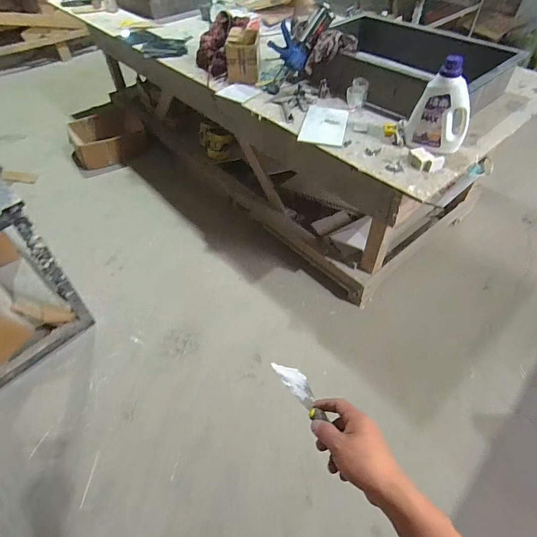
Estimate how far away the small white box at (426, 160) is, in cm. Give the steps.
Opposite edges: (408, 153), (443, 166)
Physical size: about 12.4 cm
Size in pixels = sqrt((443 - 408)^2 + (166 - 153)^2) = 37 px
Focal length: about 350 px
Distance from the camera = focal length * physical size / size in pixels = 350 * 12.4 / 37 = 117.3 cm
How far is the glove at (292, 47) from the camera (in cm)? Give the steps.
Opposite edges: (270, 40), (299, 72)
Physical size: about 17.2 cm
Size in pixels = sqrt((299 - 270)^2 + (72 - 40)^2) = 43 px
Distance from the camera = focal length * physical size / size in pixels = 350 * 17.2 / 43 = 140.0 cm
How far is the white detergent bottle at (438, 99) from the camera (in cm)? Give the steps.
Opposite edges: (462, 56), (406, 146)
Physical size: about 34.4 cm
Size in pixels = sqrt((462 - 406)^2 + (146 - 56)^2) = 106 px
Distance from the camera = focal length * physical size / size in pixels = 350 * 34.4 / 106 = 113.6 cm
